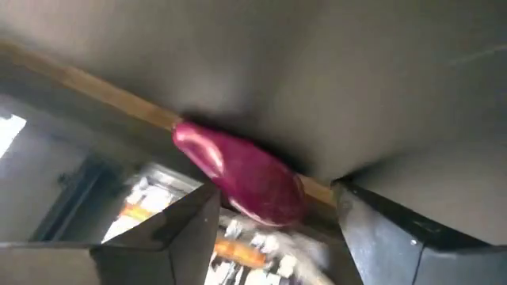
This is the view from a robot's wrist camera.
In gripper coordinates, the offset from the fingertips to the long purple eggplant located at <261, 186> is 0.01 metres left, 0.01 metres up and 0.01 metres back.
